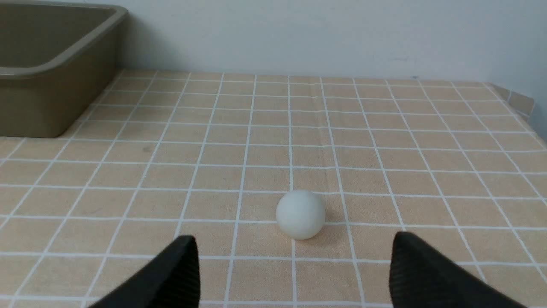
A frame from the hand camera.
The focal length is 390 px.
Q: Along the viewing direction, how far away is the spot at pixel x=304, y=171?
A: About 39.6 centimeters.
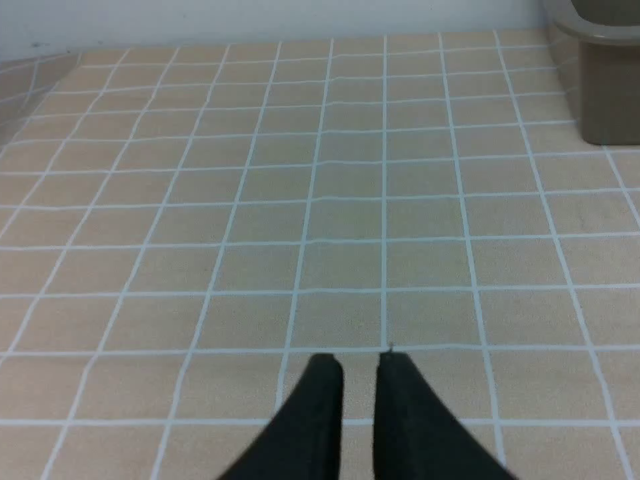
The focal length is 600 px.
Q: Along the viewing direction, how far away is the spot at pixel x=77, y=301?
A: About 36.6 centimeters.
